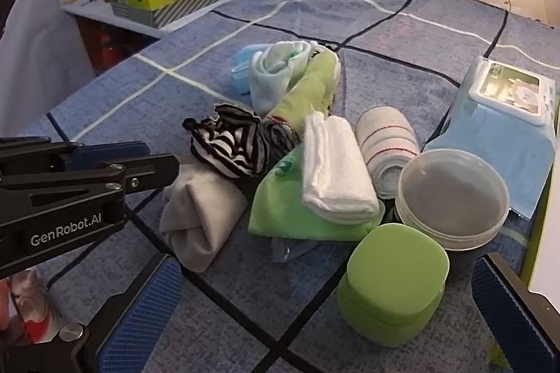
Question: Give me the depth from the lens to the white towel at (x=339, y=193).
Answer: 204 millimeters

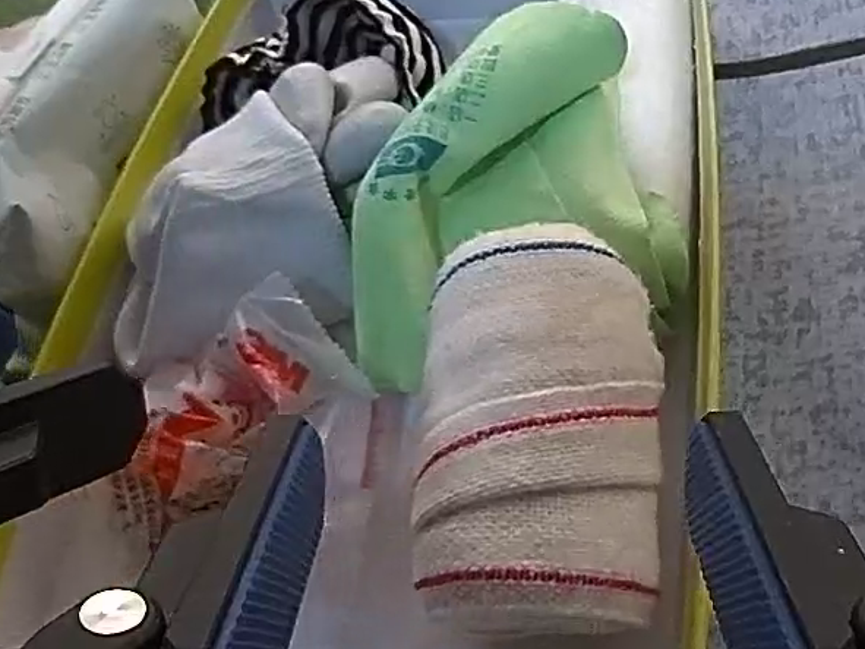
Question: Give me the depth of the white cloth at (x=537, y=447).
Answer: 148 millimeters

